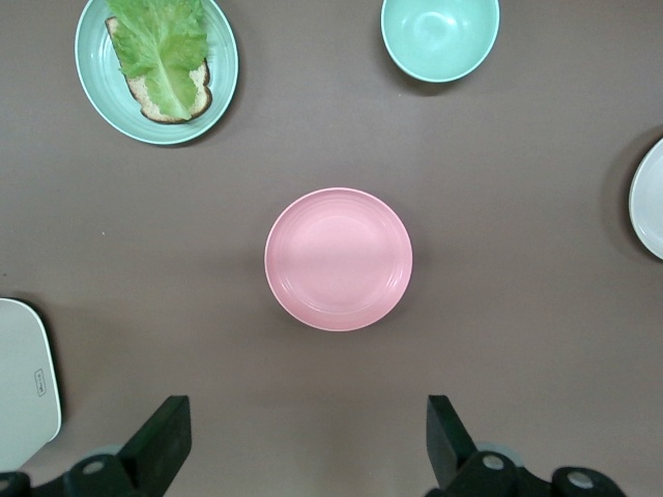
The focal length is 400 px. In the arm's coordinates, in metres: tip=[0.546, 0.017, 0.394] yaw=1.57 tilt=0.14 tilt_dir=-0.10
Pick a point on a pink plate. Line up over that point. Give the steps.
Pink plate: pixel (339, 249)
Where the gripper would land: (331, 231)
Error right in the picture ≈ 0.011 m
Error up in the picture ≈ -0.024 m
Picture right, in the arm's axes = (cos(yaw), sin(yaw)) = (cos(1.57), sin(1.57)) = (0.001, 1.000)
Picture up, in the arm's axes = (-sin(yaw), cos(yaw)) = (-1.000, 0.001)
Move = error right × picture right + error up × picture up = 0.011 × (0.001, 1.000) + (-0.024) × (-1.000, 0.001) = (0.024, 0.011) m
New position = tip + move = (0.546, 0.017) + (0.024, 0.011) = (0.570, 0.028) m
Distance to move = √(0.024² + 0.011²) = 0.026 m
Lined up to begin with (within 0.02 m)? 0.026 ≥ 0.02, so no
